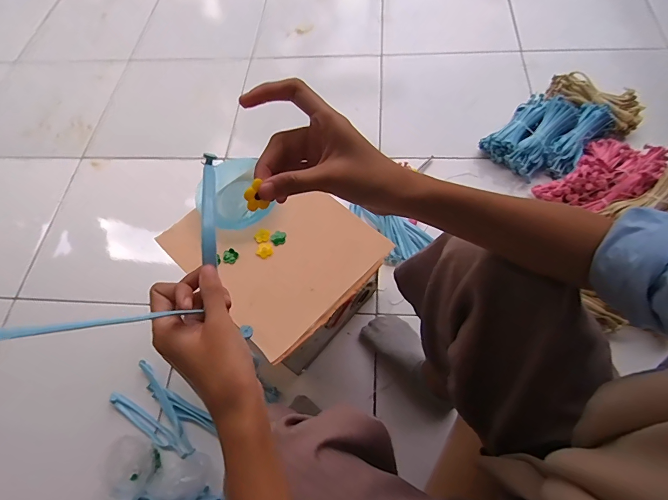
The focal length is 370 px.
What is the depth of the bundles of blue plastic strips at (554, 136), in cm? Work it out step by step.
Edges: (519, 176), (602, 104)
Actual size ≈ 25.6 cm
Size in pixels = √((602 - 519)² + (176 - 104)²) = 110 px
Distance from the camera = focal length · actual size / size in pixels = 370 · 25.6 / 110 = 86.1 cm
